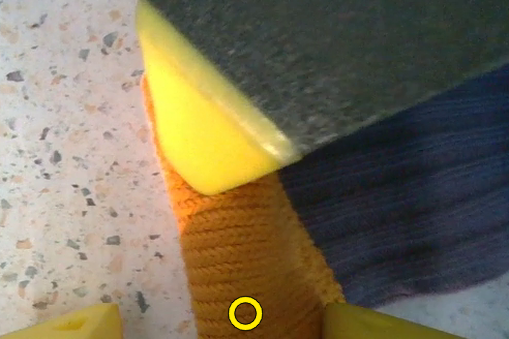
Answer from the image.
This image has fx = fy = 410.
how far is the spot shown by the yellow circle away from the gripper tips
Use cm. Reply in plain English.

Around 1.3 cm, I'd say.

